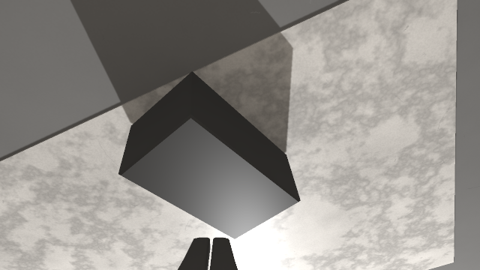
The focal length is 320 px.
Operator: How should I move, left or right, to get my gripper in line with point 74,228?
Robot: left
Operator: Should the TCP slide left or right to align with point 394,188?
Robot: right
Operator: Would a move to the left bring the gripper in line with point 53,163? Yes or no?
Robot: Yes.
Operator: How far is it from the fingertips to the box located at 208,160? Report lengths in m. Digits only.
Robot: 0.031
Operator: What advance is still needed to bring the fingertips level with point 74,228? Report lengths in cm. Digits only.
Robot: 6.7
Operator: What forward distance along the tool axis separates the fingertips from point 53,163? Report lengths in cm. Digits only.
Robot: 5.6
